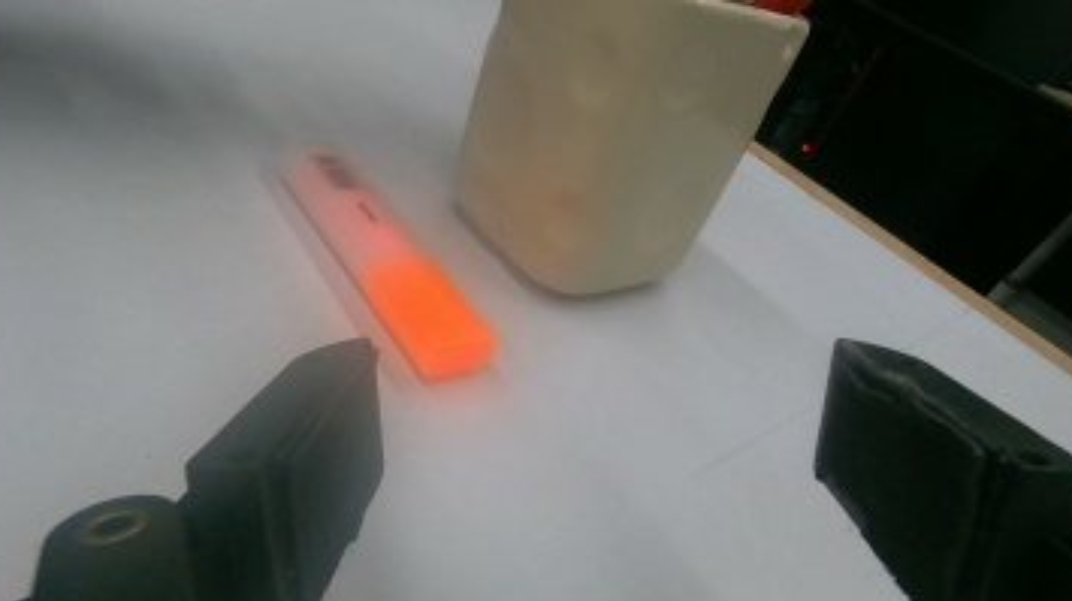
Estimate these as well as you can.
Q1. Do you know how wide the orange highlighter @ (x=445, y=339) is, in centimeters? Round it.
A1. About 2 centimeters.

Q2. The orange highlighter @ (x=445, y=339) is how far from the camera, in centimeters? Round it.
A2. Around 18 centimeters.

